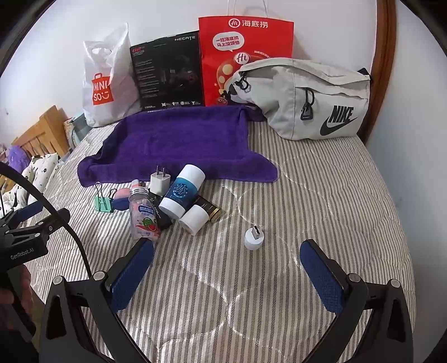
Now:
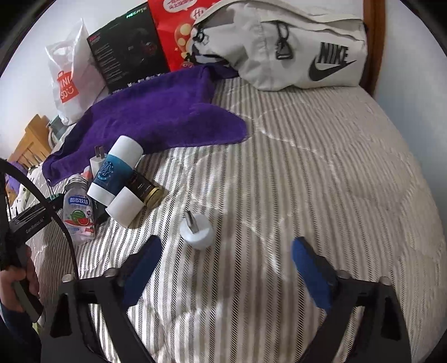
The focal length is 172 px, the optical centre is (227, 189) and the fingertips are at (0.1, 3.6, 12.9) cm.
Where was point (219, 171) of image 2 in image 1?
[260, 201]
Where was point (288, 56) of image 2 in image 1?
[309, 117]
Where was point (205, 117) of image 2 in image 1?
[252, 163]
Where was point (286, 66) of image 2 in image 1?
[305, 124]
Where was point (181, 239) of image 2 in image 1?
[239, 244]
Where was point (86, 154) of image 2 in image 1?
[137, 167]
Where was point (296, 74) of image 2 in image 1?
[311, 130]
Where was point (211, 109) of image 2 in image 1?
[257, 156]
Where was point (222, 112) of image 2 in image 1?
[263, 159]
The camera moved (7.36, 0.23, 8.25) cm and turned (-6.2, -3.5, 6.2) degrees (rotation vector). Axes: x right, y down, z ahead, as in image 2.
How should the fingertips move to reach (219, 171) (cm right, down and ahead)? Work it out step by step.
In image 1: (260, 201)
Lens distortion: small
Without the rotation = (260, 201) rotated by (6.2, 3.5, -6.2) degrees = (271, 178)
Shift in x = 271 - 219 = 52 px
Pixels from centre = 271 - 227 = 44 px
Depth = (focal length × move right - pixels from centre × move ahead) / shift = (172 × 7.36 - 44 × 8.25) / 52 = (1265.92 - 363) / 52 = 902.92 / 52 = 17.4 cm
Right of the camera = (x - centre x) × depth / focal length = (219 - 227) × 17.4 / 172 = -0.8 cm
Down from the camera = (y - centre y) × depth / focal length = (171 - 189) × 17.4 / 172 = -1.8 cm
Offset = (right, down, depth) - fingertips = (-0.8, -1.8, 17.4) - (0.1, 3.6, 12.9) = (-0.9, -5.4, 4.5) cm
Between the fingers? no
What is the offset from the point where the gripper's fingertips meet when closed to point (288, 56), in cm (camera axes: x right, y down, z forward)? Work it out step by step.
In image 1: (309, 117)
Lens distortion: significant, but it mostly cancels in the depth
Without the rotation = (309, 117) rotated by (6.2, 3.5, -6.2) degrees = (317, 81)
Shift in x = 317 - 288 = 29 px
Pixels from centre = 317 - 227 = 90 px
Depth = (focal length × move right - pixels from centre × move ahead) / shift = (172 × 7.36 - 90 × 8.25) / 29 = (1265.92 - 742.5) / 29 = 523.42 / 29 = 18.0 cm
Right of the camera ≈ 8.8 cm
Down from the camera ≈ -19.1 cm
Offset = (right, down, depth) - fingertips = (8.8, -19.1, 18.0) - (0.1, 3.6, 12.9) = (8.7, -22.7, 5.1) cm
Between the fingers? no
